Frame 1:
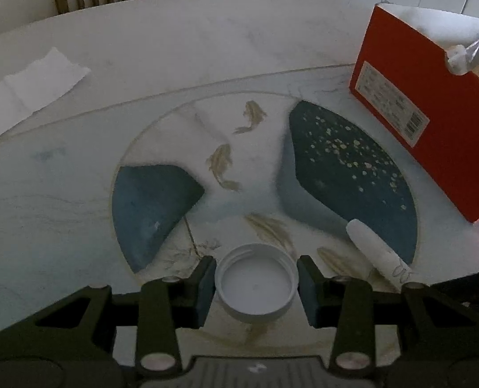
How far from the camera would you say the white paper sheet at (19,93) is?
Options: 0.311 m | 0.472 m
0.311 m
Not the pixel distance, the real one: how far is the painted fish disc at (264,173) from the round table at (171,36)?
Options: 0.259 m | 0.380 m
0.259 m
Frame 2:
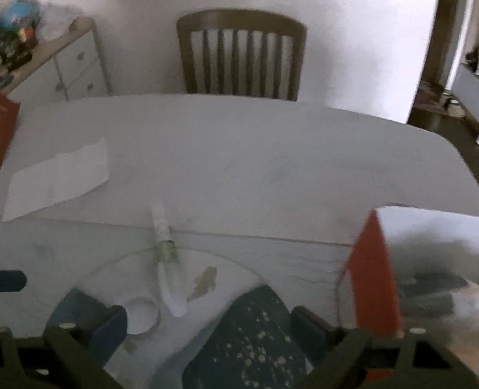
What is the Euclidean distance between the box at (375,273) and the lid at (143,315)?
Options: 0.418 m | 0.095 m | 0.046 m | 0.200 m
0.200 m
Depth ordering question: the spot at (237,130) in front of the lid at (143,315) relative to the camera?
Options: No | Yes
No
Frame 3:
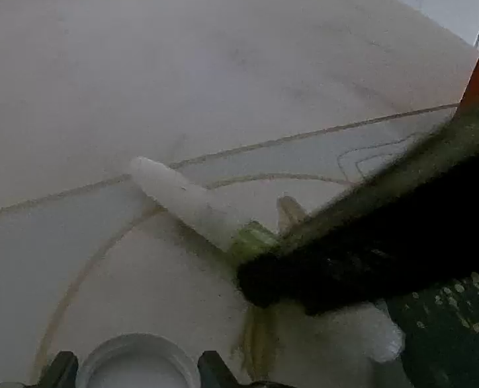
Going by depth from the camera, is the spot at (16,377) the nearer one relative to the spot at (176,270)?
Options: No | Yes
Yes
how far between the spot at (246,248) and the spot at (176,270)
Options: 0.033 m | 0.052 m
0.033 m
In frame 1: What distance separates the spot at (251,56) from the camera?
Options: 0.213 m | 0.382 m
0.382 m
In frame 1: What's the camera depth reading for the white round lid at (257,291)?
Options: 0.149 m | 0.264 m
0.149 m
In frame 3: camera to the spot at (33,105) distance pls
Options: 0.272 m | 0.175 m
0.272 m
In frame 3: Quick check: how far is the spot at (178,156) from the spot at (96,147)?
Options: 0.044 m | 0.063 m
0.044 m
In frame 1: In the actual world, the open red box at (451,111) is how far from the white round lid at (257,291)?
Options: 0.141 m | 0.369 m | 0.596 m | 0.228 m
0.228 m
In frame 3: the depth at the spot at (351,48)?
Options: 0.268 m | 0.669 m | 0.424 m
0.424 m
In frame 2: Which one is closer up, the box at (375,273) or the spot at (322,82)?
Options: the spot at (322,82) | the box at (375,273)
the box at (375,273)
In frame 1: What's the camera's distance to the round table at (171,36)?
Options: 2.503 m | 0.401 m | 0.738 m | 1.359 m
0.401 m
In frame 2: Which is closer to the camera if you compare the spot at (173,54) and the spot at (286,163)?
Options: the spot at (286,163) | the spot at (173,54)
the spot at (286,163)
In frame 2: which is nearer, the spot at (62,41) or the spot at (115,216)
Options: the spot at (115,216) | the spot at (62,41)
the spot at (115,216)
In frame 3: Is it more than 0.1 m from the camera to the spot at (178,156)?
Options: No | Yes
Yes
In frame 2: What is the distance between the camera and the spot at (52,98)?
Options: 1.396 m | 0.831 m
0.831 m
